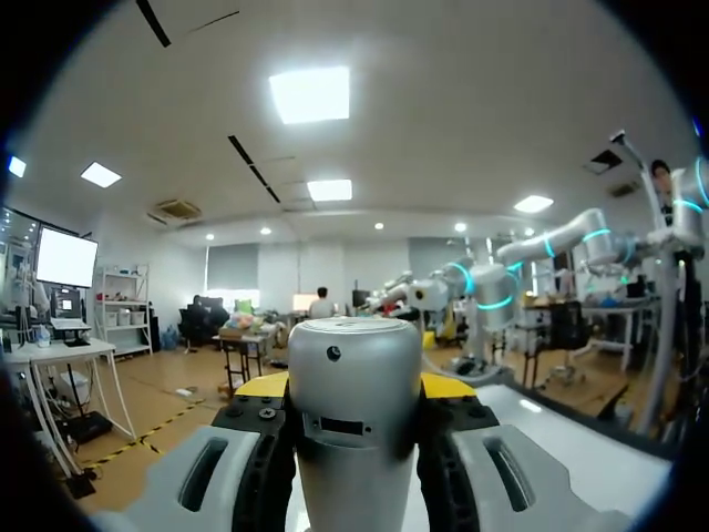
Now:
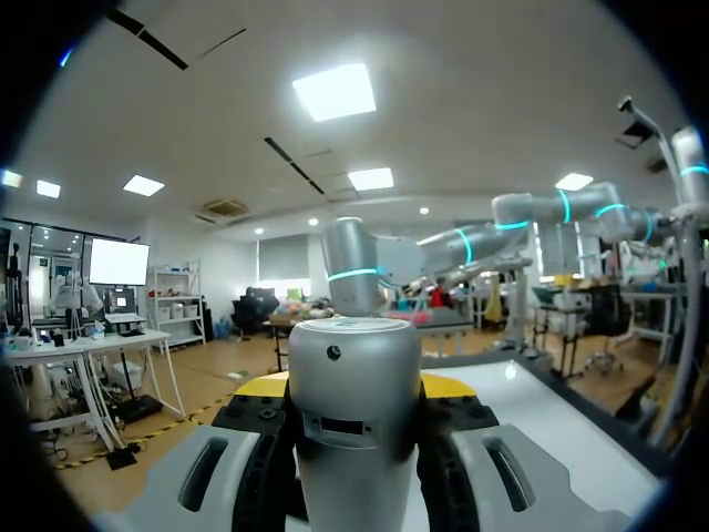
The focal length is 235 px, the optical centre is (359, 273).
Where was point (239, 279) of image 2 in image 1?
[187, 287]
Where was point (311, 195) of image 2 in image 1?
[267, 202]
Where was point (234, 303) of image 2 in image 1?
[181, 311]
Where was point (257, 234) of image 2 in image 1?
[208, 240]
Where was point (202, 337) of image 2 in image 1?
[149, 347]
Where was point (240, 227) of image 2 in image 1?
[192, 231]
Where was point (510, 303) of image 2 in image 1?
[469, 319]
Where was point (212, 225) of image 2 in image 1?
[163, 226]
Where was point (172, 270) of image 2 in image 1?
[120, 273]
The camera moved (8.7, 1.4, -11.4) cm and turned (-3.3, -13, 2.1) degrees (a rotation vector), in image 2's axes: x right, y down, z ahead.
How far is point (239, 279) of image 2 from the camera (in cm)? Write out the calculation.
In image 1: (187, 287)
Lens distortion: too large to triangulate
Estimated depth ≈ 539.7 cm
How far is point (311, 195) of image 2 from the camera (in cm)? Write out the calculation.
In image 1: (267, 202)
Lens distortion: too large to triangulate
Estimated depth ≈ 378.5 cm
